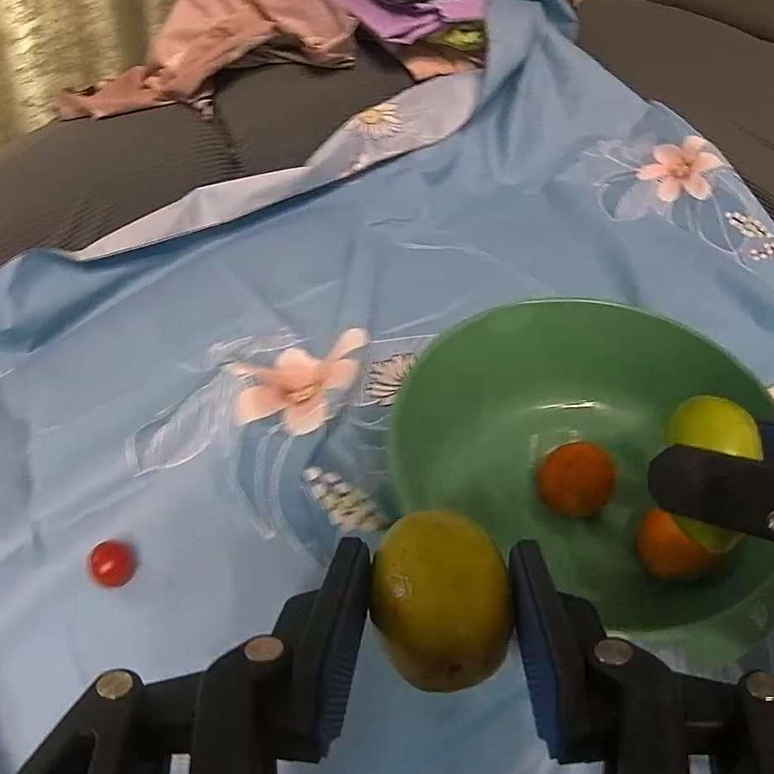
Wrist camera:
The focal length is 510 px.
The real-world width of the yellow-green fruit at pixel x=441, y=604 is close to 3.0 cm.
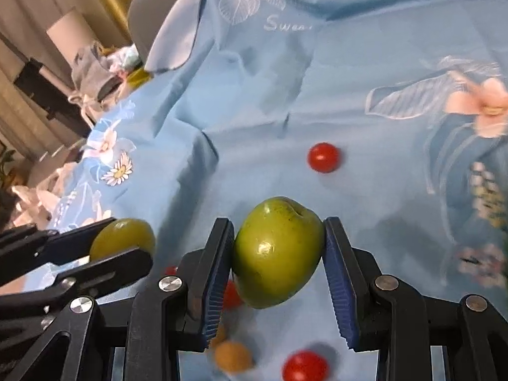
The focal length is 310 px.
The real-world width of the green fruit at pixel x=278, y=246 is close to 3.1 cm.
